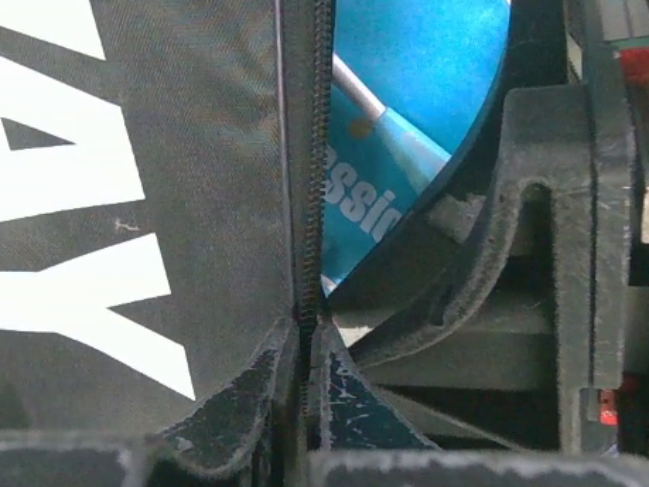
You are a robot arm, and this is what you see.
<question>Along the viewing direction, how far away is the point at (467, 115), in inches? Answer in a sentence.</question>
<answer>In this image, the depth of the point at (467, 115) is roughly 8.5 in.</answer>
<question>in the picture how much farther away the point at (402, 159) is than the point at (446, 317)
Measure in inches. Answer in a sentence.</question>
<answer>The point at (402, 159) is more remote from the camera than the point at (446, 317) by 3.6 in.</answer>
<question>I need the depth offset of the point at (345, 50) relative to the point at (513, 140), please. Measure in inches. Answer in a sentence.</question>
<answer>Relative to the camera, the point at (345, 50) is deeper than the point at (513, 140) by 4.5 in.</answer>
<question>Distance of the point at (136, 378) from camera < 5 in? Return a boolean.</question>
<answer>False</answer>
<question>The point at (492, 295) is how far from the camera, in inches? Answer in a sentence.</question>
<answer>In camera coordinates, the point at (492, 295) has a depth of 4.8 in.</answer>
